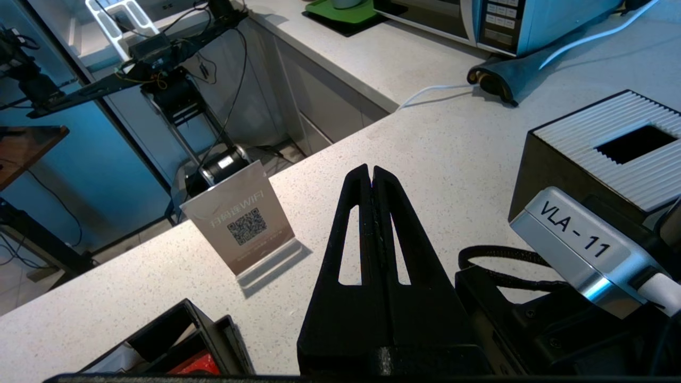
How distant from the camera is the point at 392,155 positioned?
0.595 meters

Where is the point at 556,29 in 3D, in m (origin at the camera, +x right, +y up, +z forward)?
(0.411, 0.320, 0.660)

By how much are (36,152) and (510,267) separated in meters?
1.189

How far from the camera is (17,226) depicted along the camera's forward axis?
1.104 m

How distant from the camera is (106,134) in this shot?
1400mm

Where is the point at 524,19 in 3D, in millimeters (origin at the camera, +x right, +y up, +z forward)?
(316, 307, 597)

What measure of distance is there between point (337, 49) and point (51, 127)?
87.9 centimetres

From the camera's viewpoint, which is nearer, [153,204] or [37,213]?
[37,213]

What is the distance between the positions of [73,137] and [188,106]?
517mm

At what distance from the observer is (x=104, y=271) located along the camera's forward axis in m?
0.536

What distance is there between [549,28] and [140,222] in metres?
1.810

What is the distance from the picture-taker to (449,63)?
2.530 feet

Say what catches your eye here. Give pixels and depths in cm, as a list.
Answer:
- WiFi sign (239, 223): 43.2 cm

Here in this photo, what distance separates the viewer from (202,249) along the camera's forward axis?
53.1cm

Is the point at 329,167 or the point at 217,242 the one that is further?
the point at 329,167

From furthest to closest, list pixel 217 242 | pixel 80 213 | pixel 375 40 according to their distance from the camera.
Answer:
pixel 80 213
pixel 375 40
pixel 217 242

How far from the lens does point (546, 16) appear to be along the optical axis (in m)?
0.620

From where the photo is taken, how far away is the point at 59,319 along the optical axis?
1.608ft
